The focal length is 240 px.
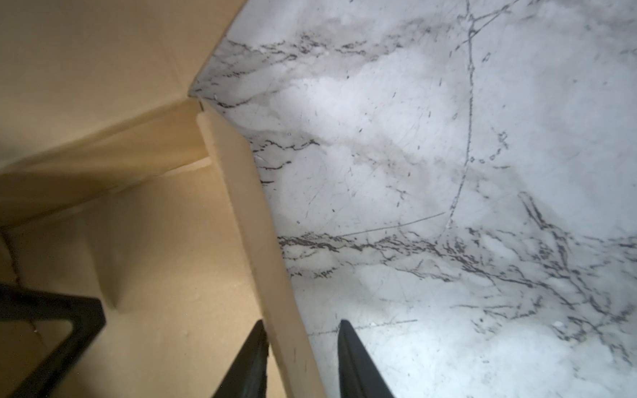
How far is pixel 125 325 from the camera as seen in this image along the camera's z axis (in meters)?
0.128

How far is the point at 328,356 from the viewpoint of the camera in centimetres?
13.2

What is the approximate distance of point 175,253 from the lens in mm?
127

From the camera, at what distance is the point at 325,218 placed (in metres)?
0.130

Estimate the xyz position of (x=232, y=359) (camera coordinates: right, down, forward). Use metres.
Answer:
(-0.047, 0.081, 0.129)

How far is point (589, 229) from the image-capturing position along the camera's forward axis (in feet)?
0.428

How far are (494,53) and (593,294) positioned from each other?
0.125 meters

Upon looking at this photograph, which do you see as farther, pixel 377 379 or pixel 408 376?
pixel 408 376

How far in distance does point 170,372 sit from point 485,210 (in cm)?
18.7

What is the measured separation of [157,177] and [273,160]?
63 millimetres

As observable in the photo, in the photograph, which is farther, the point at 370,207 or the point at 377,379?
the point at 370,207

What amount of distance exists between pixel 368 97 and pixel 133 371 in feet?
0.618

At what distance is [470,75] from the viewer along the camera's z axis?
0.418 ft

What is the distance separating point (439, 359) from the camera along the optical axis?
0.435 feet

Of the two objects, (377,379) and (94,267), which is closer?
(377,379)

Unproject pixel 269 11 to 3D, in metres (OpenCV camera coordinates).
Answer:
(-0.026, -0.092, 0.126)

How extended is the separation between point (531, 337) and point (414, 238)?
0.077 metres

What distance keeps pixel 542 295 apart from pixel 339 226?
110mm

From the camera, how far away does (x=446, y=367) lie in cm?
13.3

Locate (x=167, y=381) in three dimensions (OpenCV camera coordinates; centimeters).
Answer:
(-8.3, 9.3, 12.9)

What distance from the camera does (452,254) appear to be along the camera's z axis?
131 mm
